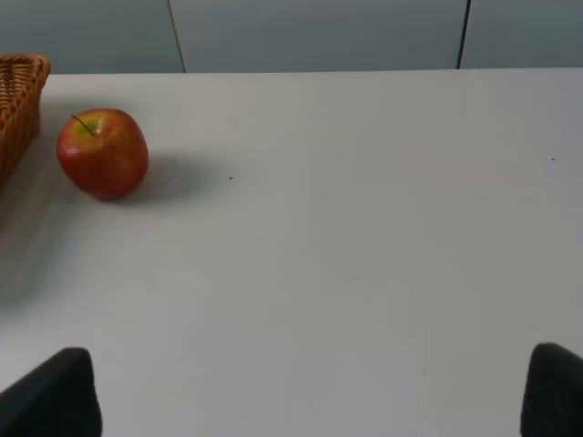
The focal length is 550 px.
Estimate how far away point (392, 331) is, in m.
0.41
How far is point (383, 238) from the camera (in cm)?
48.0
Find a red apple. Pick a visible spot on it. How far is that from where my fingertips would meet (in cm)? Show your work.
Where the fingertips would meet: pixel (310, 363), depth ≈ 12.0 cm
Red apple: pixel (102, 154), depth ≈ 48.8 cm
Forward = object depth − fingertip depth = 48.8 − 12.0 = 36.8 cm
Right of the fingertips ≈ -17.0 cm
Down from the fingertips ≈ -9.1 cm
Distance = √(forward² + right² + down²) = √(36.8² + (-17.0)² + (-9.1)²) = 41.5 cm
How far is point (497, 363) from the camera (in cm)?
39.1
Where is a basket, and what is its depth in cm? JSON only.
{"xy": [19, 100], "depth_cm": 54.6}
